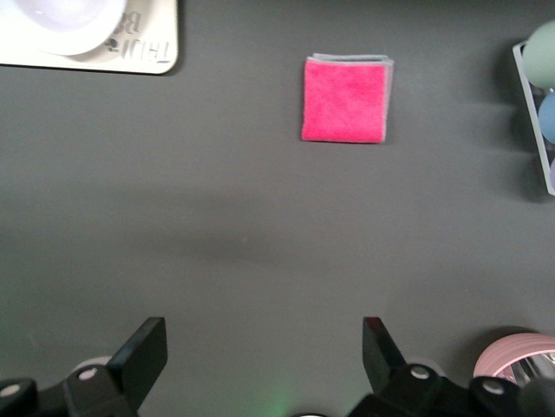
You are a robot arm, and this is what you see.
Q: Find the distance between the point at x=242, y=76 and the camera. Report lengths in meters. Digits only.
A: 0.503
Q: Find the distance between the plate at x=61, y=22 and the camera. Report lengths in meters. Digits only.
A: 0.510
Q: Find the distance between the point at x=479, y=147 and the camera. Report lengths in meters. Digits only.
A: 0.489
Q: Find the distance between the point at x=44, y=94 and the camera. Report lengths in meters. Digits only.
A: 0.548
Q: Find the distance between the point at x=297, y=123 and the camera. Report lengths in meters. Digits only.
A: 0.512
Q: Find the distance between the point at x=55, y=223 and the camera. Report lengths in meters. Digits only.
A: 0.609
